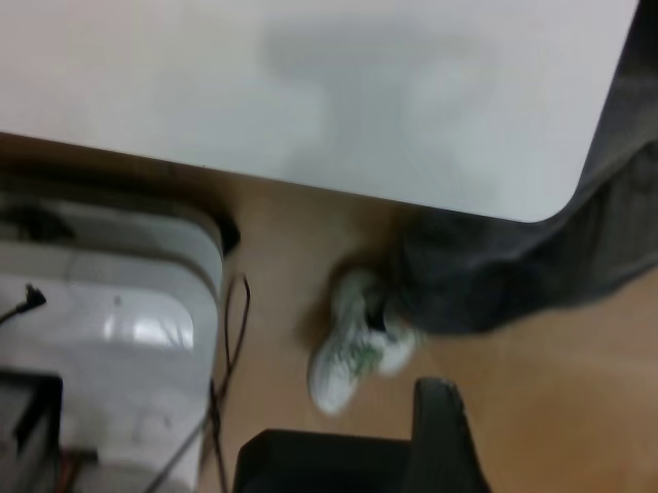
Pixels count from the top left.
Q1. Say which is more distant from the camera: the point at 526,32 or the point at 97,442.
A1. point at 97,442

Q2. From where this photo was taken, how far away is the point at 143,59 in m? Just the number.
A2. 0.359

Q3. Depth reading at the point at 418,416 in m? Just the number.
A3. 0.108

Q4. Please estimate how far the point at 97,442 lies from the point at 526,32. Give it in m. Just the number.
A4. 0.736

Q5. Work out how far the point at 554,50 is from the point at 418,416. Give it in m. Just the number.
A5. 0.343

